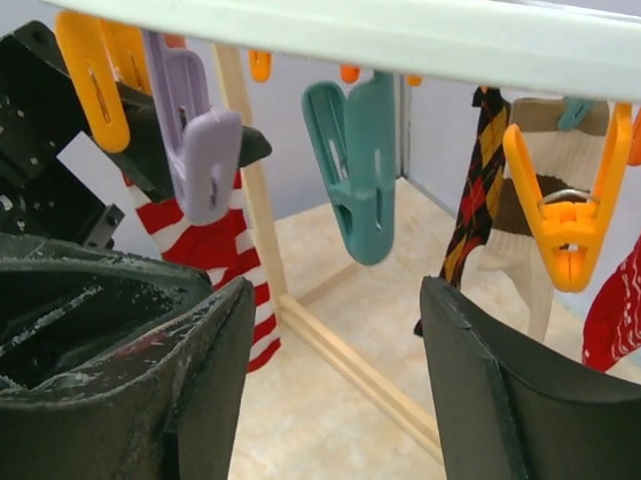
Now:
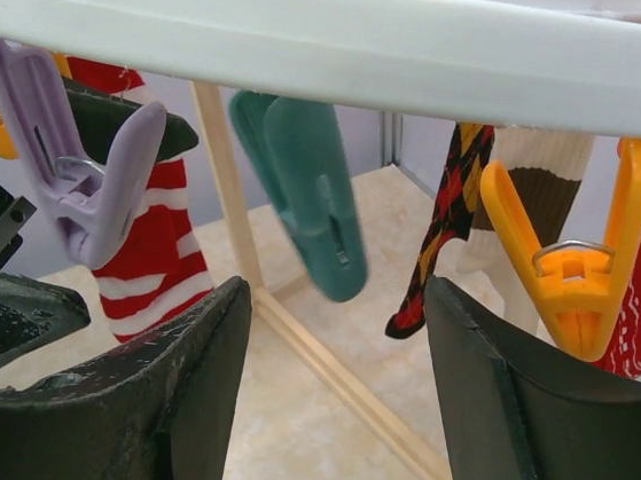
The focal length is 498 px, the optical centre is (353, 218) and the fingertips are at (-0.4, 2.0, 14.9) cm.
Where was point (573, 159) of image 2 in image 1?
[579, 161]
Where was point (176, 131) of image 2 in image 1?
[252, 142]
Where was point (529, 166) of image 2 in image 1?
[544, 174]
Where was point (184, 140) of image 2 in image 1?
[258, 151]
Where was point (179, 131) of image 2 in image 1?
[255, 142]
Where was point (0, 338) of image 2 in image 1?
[139, 313]
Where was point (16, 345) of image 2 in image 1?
[152, 319]
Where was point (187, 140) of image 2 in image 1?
[261, 151]
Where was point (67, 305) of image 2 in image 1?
[199, 281]
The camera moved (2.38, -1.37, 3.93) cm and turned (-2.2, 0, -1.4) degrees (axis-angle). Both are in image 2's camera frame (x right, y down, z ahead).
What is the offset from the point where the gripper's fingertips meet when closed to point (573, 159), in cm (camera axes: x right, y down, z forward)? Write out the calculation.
Match in image 1: (579, 161)
Lens distortion: small
Without the rotation = (579, 161) rotated by (2.2, 0, 1.4) degrees = (582, 147)
Parallax in y = 147 − 159 = -12 px
Pixels from centre = 147 − 218 = -71 px
Depth = (focal length × move down − pixels from centre × move ahead) / parallax = (498 × (-1.37) − (-71) × 3.93) / (-12) = (-682.26 − (-279.03)) / (-12) = -403.23 / (-12) = 33.6 cm
Right of the camera ≈ 15.0 cm
Down from the camera ≈ -4.0 cm
Offset = (right, down, depth) − fingertips = (15.0, -4.0, 33.6) − (-0.4, 2.0, 14.9) = (15.4, -6.0, 18.7) cm
If I closed now, would that point be between the fingertips? no
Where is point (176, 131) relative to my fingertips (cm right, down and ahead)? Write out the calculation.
Match in image 1: (252, 142)
Lens distortion: small
Without the rotation = (252, 142) rotated by (2.2, 0, 1.4) degrees = (253, 120)
Parallax in x = 253 − 176 = 77 px
Pixels from centre = 253 − 353 = -100 px
Depth = (focal length × move right − pixels from centre × move ahead) / parallax = (498 × 2.38 − (-100) × 3.93) / 77 = (1185.24 − (-393)) / 77 = 1578.24 / 77 = 20.5 cm
Right of the camera = (x − centre x) × depth / focal length = (176 − 353) × 20.5 / 498 = -7.3 cm
Down from the camera = (y − centre y) × depth / focal length = (131 − 218) × 20.5 / 498 = -3.6 cm
Offset = (right, down, depth) − fingertips = (-7.3, -3.6, 20.5) − (-0.4, 2.0, 14.9) = (-6.9, -5.6, 5.6) cm
If I closed now, would that point be between the fingertips? no
